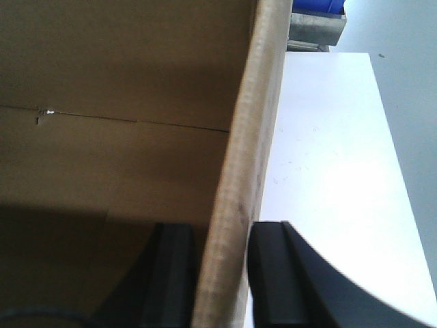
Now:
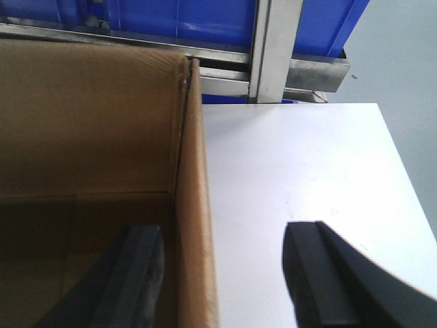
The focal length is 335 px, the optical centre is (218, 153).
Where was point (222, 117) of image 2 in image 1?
hidden
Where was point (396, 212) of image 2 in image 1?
[366, 133]
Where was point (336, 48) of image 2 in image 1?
[335, 5]
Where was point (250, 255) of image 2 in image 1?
hidden
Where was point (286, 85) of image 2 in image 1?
[292, 37]
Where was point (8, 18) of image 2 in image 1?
out of view
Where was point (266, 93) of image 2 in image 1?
hidden
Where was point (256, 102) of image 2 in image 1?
hidden
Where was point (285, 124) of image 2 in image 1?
[285, 67]
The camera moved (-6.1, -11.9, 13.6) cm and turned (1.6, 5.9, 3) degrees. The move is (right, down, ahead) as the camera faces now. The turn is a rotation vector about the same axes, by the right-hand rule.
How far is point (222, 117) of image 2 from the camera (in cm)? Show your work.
Match in image 1: hidden, so can't triangulate
Estimated depth ≈ 61.7 cm
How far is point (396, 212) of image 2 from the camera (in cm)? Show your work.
Match in image 1: (366, 133)
Lens distortion: small
Corrected for the turn = (366, 133) rotated by (-1.6, -5.9, -3) degrees = (325, 136)
Parallax in y = 136 - 212 = -76 px
Pixels from centre = 136 - 153 = -17 px
Depth = (focal length · move down - pixels from centre · move ahead) / parallax = (335 · (-11.9) - (-17) · 13.6) / (-76) = (-3986.5 - (-231.2)) / (-76) = -3755.3 / (-76) = 49.4 cm
